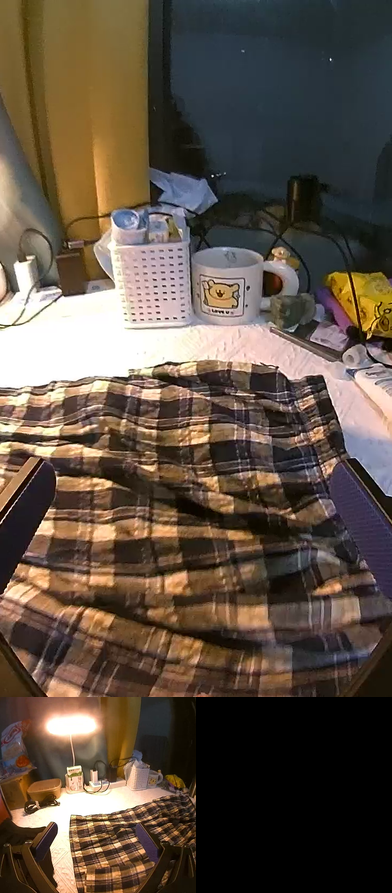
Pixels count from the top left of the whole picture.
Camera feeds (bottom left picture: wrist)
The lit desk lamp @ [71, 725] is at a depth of 23.9 cm.
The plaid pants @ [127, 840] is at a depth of 20.7 cm.
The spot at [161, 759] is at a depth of 51.8 cm.
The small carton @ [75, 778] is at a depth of 38.8 cm.
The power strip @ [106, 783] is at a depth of 44.0 cm.
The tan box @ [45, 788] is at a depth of 34.2 cm.
